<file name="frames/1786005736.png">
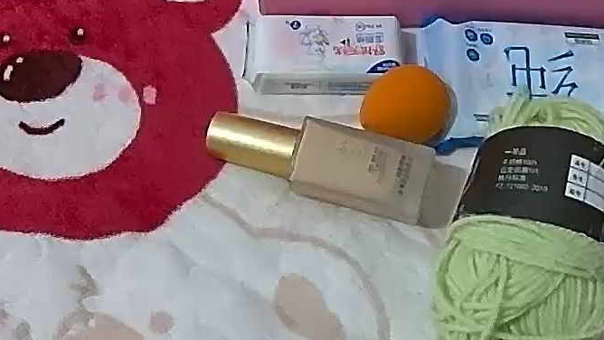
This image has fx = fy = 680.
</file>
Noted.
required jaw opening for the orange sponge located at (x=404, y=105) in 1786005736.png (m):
0.045
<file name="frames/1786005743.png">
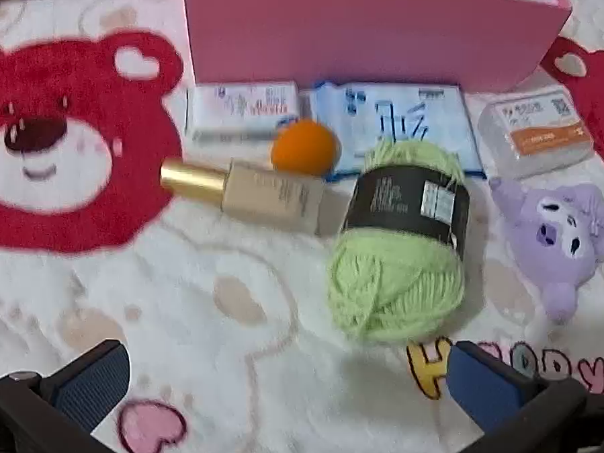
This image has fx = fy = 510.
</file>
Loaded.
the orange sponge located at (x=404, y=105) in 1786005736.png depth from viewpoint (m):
0.315
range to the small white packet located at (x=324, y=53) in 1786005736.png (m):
0.343
